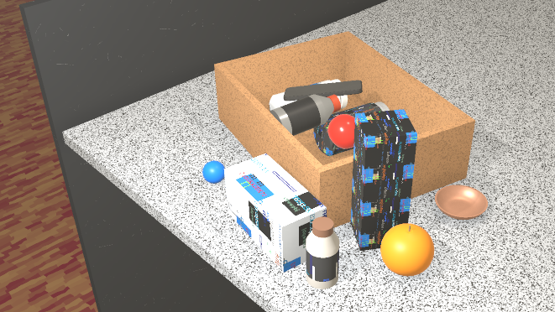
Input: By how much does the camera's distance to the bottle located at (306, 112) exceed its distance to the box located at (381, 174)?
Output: The bottle located at (306, 112) is farther by 0.7 ft.
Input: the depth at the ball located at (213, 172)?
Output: It's about 4.0 ft away.
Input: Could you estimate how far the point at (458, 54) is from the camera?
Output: I'd say 5.3 ft.
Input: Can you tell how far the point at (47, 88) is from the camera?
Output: It's 4.4 ft away.
